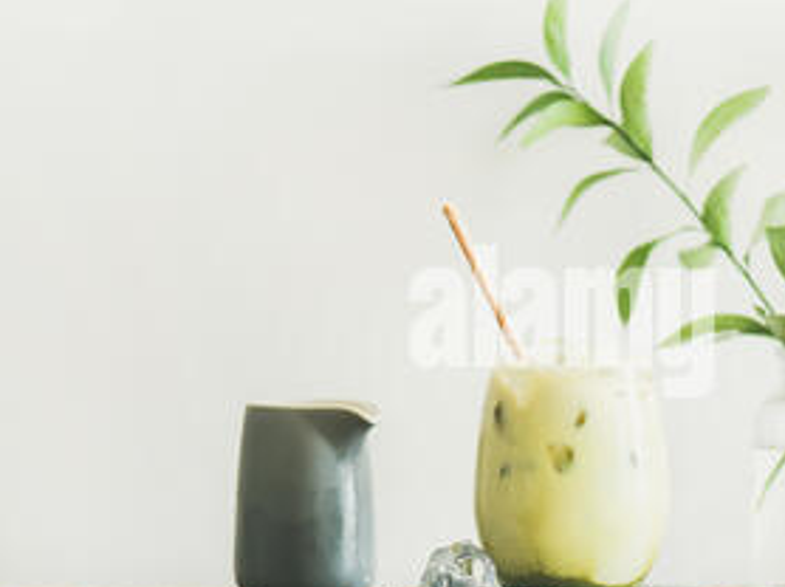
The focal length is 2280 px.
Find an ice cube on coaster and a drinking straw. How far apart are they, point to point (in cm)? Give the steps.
Ice cube on coaster: pixel (458, 574), depth ≈ 103.3 cm
Drinking straw: pixel (481, 280), depth ≈ 104.3 cm
Gap across the image ≈ 13.4 cm
Depth gap = 104.3 − 103.3 = 1.0 cm
Straight-line distance = √(gap across the image² + depth gap²) = √(13.4² + 1.0²) = 13.4 cm
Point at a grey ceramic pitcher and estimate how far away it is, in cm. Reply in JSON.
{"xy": [306, 503], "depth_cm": 108.3}
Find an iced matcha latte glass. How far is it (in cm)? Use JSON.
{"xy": [571, 475], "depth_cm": 101.3}
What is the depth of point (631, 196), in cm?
120.7
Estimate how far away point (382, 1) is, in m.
1.215
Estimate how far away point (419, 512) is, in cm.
121.0
